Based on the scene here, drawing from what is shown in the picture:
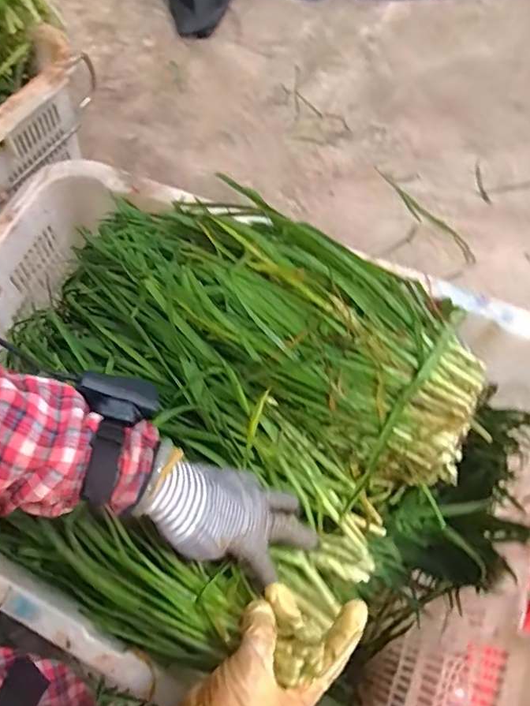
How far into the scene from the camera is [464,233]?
111.9cm

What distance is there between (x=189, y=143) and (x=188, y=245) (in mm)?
690

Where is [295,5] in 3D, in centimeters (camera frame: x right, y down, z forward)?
(5.8, -90.5, 136.1)

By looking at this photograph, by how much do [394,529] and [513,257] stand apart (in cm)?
70.9

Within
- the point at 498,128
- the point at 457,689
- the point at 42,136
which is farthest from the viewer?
the point at 498,128

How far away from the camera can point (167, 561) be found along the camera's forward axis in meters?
0.41

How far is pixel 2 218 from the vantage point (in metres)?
0.54

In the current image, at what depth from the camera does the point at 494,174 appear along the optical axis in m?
1.17

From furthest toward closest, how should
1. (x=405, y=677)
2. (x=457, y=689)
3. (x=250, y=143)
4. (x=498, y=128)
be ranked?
(x=498, y=128)
(x=250, y=143)
(x=405, y=677)
(x=457, y=689)

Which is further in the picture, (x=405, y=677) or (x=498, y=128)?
(x=498, y=128)

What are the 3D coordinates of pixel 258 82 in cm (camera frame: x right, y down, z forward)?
(-3.5, -68.0, 128.8)

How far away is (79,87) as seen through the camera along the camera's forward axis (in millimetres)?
750

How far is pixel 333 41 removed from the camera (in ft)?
4.25

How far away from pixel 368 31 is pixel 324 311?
1124 mm

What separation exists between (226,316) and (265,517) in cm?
21.2

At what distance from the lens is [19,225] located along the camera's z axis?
550 mm

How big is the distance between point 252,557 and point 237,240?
32.1 centimetres

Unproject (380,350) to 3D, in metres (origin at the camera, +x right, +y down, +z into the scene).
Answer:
(0.103, -0.001, 0.506)

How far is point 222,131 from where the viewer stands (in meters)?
1.15

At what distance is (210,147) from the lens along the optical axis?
1118 millimetres

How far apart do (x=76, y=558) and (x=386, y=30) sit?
1.42 meters

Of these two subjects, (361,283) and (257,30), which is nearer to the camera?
(361,283)
